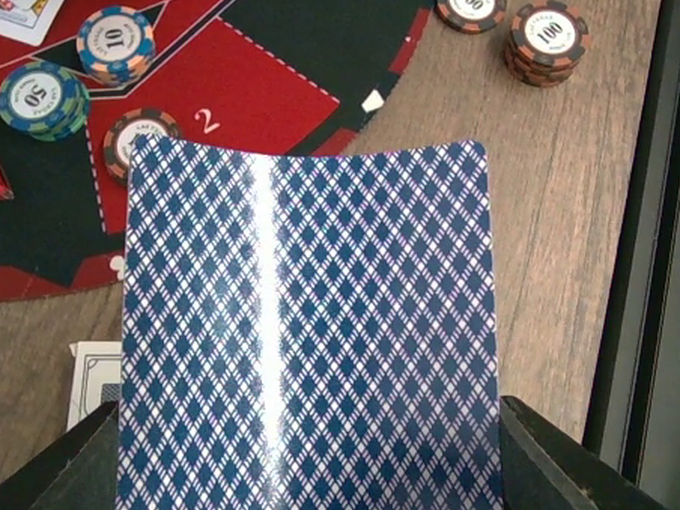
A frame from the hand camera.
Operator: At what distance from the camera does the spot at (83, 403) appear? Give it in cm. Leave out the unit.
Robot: 25.3
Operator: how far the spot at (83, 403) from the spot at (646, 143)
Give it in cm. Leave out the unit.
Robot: 30.7
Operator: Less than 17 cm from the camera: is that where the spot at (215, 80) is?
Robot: no
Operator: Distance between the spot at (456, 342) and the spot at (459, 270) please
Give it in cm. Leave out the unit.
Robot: 1.1
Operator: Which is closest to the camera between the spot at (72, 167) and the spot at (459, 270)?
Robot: spot at (459, 270)
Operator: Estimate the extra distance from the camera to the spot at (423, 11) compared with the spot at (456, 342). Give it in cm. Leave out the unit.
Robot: 23.8
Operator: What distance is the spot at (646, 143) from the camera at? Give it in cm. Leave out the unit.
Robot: 31.6
